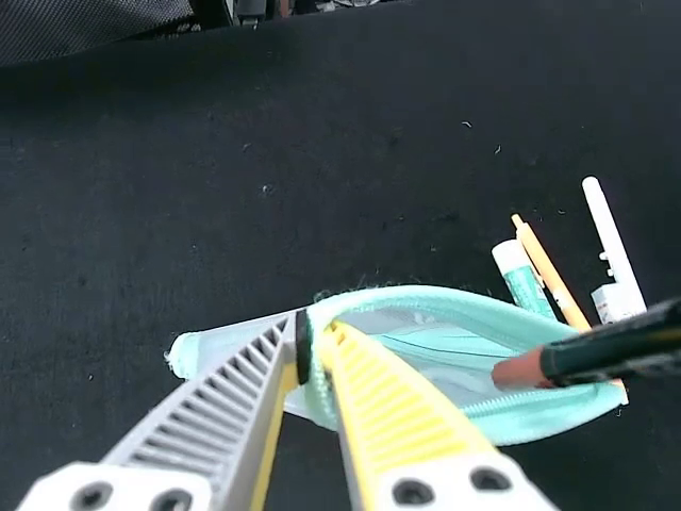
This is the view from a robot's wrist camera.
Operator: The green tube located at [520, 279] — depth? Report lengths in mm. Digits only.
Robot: 324
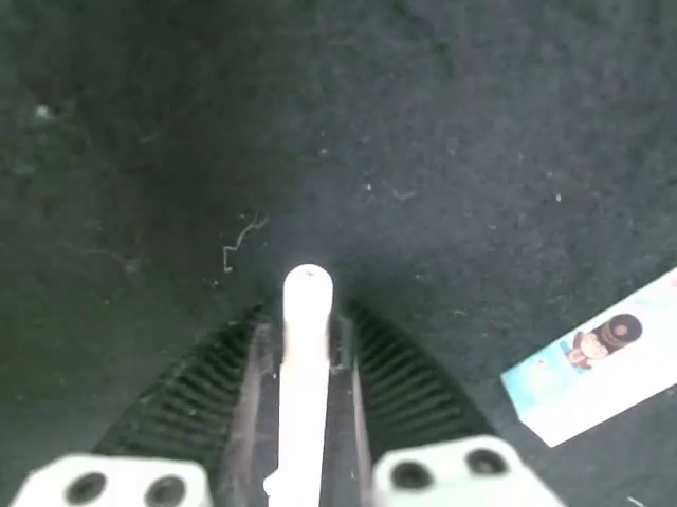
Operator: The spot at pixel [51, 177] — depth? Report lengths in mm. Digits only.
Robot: 108
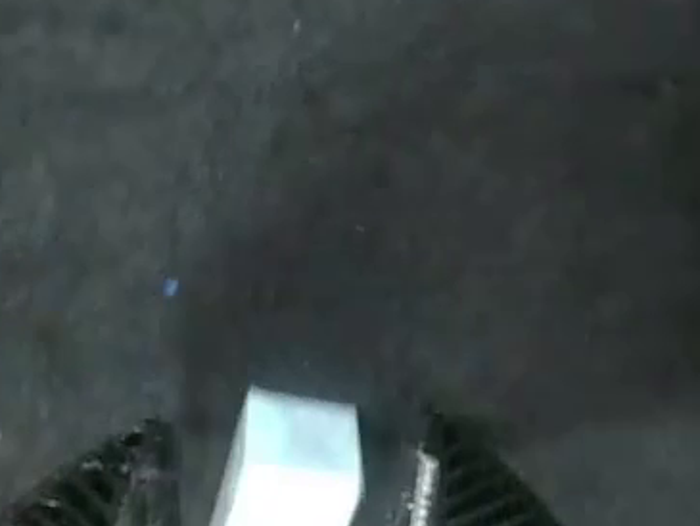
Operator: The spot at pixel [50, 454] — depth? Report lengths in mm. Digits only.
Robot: 121
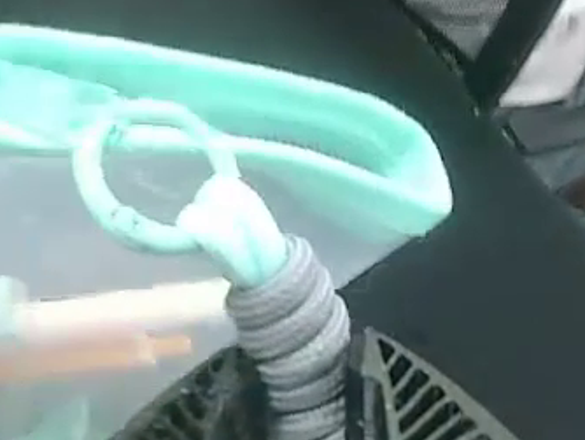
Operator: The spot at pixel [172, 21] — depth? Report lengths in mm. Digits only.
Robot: 448
